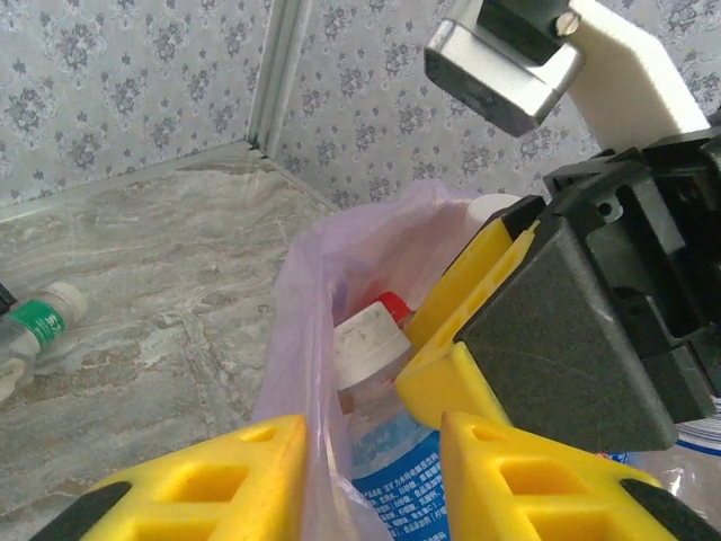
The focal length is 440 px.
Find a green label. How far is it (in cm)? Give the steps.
Location: (36, 315)
Edges: (29, 329), (49, 305)
Apparent size = √((49 − 29)² + (329 − 305)²) = 31 px
Physical size ≈ 2.5 cm
Depth = focal length × physical size ÷ apparent size = 440 × 2.5 ÷ 31 = 35.5 cm
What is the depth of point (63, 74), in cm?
48.0
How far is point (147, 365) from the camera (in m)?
0.422
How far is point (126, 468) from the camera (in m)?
0.355
